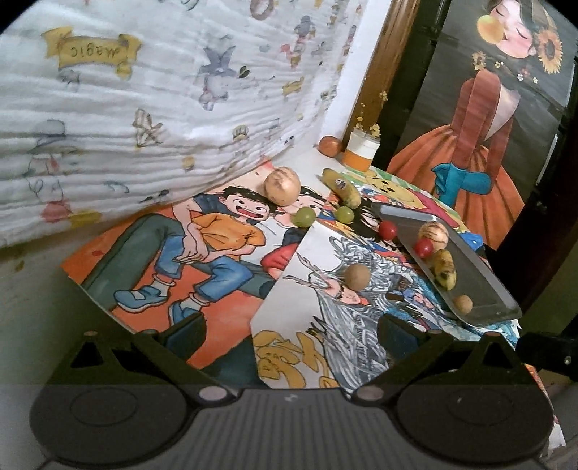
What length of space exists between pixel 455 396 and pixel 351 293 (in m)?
0.202

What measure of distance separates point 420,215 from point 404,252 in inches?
7.28

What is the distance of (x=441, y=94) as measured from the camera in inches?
28.67

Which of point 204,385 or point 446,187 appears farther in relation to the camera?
point 446,187

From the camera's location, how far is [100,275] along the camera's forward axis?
162 mm

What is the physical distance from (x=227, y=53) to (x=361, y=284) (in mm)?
251

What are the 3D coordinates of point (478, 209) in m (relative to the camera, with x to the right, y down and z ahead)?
(0.734, -0.161, 0.856)

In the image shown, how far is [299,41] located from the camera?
27.5 cm

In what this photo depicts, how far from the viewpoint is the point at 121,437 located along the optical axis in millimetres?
38

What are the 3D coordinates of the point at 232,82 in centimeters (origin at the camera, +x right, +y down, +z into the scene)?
(-5.7, -16.2, 21.9)

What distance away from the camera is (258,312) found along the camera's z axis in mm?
194

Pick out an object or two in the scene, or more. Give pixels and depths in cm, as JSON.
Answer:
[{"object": "orange-and-white jar", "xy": [360, 152], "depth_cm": 64.7}, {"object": "banana", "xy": [342, 188], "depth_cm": 45.1}, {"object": "brown fruit", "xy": [328, 145], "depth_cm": 69.0}, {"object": "tan round fruit", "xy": [282, 185], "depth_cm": 33.5}, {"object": "red tomato", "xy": [387, 230], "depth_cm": 37.5}, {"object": "dark metal tray", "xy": [477, 285], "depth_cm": 35.9}]

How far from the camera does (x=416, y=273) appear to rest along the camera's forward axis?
328 mm

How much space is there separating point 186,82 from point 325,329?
0.735 ft

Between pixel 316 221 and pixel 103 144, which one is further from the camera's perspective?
pixel 316 221

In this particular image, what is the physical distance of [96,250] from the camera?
0.574 ft

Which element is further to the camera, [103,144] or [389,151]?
[389,151]

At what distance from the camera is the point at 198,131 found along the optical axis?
0.705 feet
